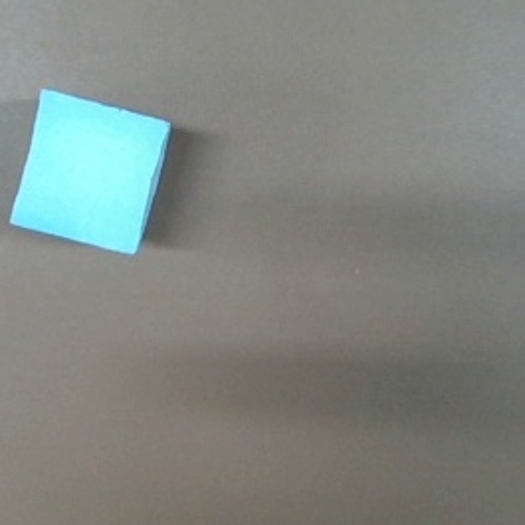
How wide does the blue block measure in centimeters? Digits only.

5.7

